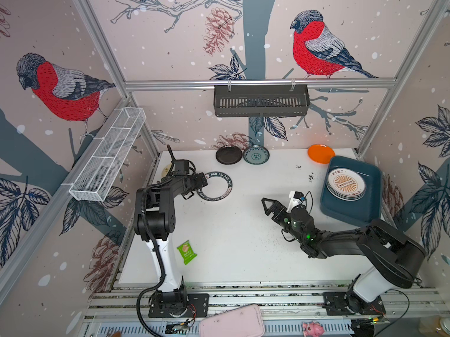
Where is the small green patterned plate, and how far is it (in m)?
(254, 154), 1.211 m
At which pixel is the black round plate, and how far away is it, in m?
(228, 155), 1.308 m
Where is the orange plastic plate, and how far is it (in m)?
(322, 154), 1.205 m
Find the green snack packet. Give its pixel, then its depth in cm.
(185, 249), 86.1 cm
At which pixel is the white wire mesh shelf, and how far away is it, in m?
(92, 184), 0.706 m
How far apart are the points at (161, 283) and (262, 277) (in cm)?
36.3
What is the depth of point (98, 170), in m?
0.74
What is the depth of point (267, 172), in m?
1.14
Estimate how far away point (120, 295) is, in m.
0.78
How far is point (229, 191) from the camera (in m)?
1.04
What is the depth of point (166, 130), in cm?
116.7
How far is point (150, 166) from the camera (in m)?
1.22
